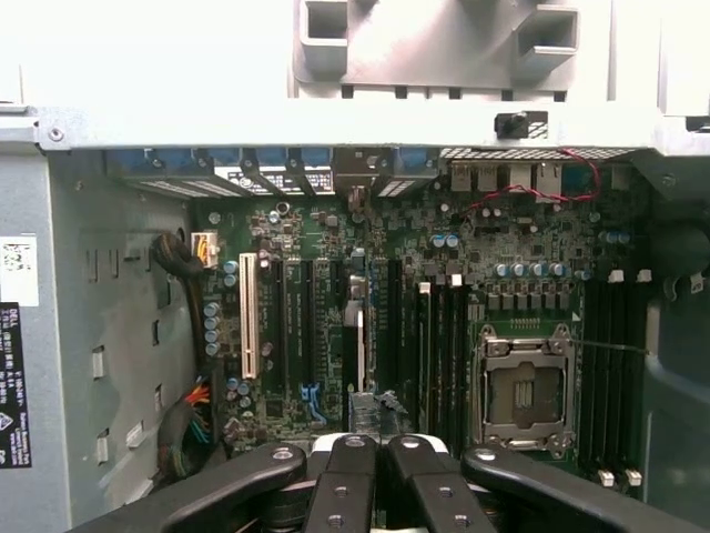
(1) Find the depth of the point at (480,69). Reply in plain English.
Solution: Roughly 32 cm.
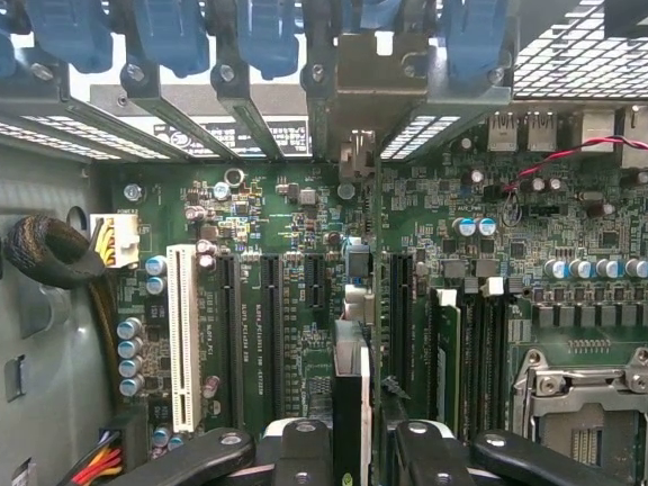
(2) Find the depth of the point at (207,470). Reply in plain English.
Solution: Roughly 9 cm.
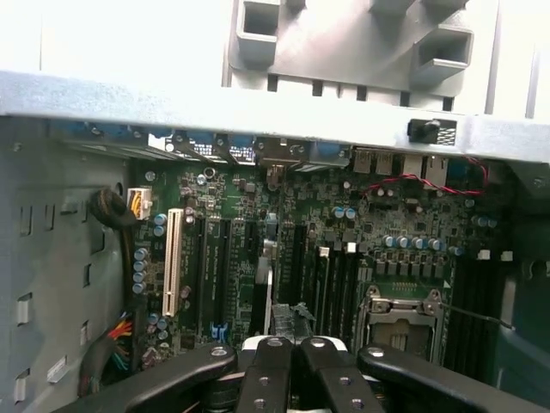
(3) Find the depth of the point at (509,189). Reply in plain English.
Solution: Roughly 29 cm.
